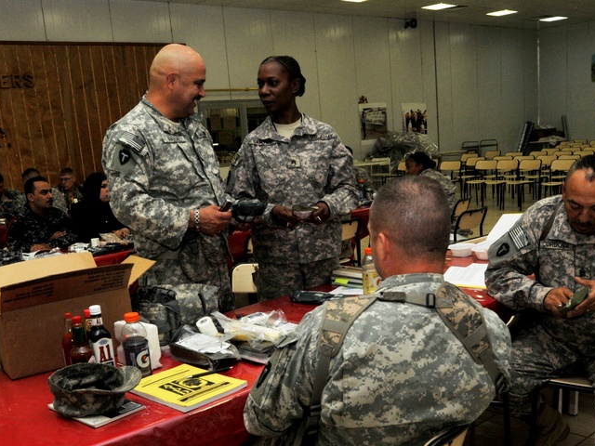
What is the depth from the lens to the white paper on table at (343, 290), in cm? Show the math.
Edge pixels: (329, 292), (363, 293)
Actual span across the view ≈ 15.2 cm
Span in the image = √((363 - 329)² + (293 - 292)²) = 34 px
Focal length ≈ 660 px
Distance from the camera = focal length · actual span / span in the image = 660 · 15.2 / 34 = 295.1 cm
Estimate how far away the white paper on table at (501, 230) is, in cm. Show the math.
Edge pixels: (513, 213), (486, 248)
Actual span across the view ≈ 24.5 cm
Span in the image = √((513 - 486)² + (248 - 213)²) = 44 px
Distance from the camera = focal length · actual span / span in the image = 660 · 24.5 / 44 = 367.5 cm
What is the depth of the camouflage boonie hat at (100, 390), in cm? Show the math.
Edge pixels: (50, 391), (142, 377)
Actual span across the view ≈ 25.8 cm
Span in the image = √((142 - 50)² + (391 - 377)²) = 93 px
Distance from the camera = focal length · actual span / span in the image = 660 · 25.8 / 93 = 183.1 cm
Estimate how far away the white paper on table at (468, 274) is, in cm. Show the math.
Edge pixels: (444, 273), (484, 276)
Actual span across the view ≈ 20.3 cm
Span in the image = √((484 - 444)² + (276 - 273)²) = 40 px
Distance from the camera = focal length · actual span / span in the image = 660 · 20.3 / 40 = 334.9 cm
